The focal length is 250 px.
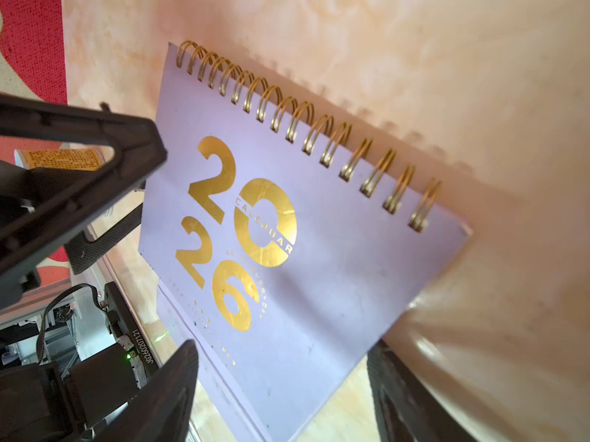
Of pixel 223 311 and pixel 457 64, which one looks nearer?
pixel 457 64

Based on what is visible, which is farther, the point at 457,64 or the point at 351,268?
the point at 351,268

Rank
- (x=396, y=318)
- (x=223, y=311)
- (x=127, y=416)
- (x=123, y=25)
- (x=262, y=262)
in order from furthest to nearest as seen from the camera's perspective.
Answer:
(x=123, y=25)
(x=223, y=311)
(x=262, y=262)
(x=396, y=318)
(x=127, y=416)

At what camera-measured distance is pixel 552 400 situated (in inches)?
2.93

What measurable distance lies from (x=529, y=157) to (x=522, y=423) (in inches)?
2.87

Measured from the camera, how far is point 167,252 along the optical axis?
158mm

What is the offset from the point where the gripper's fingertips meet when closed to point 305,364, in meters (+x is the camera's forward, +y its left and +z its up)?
(0.017, -0.010, -0.012)

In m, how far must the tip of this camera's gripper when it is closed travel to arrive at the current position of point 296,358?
0.023

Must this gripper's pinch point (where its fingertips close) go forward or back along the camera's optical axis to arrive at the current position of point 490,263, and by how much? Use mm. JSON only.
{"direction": "back", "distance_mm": 21}

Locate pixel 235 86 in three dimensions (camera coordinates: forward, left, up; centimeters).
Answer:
(10.2, 2.5, 5.3)

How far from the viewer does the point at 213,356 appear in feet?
0.512

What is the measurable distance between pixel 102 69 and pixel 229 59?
18.6 centimetres

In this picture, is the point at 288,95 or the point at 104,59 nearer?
the point at 288,95

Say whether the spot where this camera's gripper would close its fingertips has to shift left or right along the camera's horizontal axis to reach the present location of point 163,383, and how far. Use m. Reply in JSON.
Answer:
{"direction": "left", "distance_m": 0.034}

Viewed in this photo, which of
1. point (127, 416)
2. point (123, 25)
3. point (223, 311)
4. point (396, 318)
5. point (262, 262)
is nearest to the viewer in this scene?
point (127, 416)

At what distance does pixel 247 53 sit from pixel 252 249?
8.0cm

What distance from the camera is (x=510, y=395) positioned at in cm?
8.0

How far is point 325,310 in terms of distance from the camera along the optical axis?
0.335 ft

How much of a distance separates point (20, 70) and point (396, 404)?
1.587 ft

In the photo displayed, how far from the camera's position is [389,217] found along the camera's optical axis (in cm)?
8.3

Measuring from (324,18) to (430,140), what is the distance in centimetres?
5.2

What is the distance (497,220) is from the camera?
0.233ft

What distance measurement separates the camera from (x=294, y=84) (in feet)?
0.311

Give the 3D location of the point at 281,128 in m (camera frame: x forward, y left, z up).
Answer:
(0.095, 0.006, 0.034)

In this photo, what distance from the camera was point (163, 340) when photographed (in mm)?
241

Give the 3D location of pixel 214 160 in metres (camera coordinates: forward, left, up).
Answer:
(0.117, 0.039, 0.027)

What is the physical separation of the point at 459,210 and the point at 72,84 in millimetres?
393
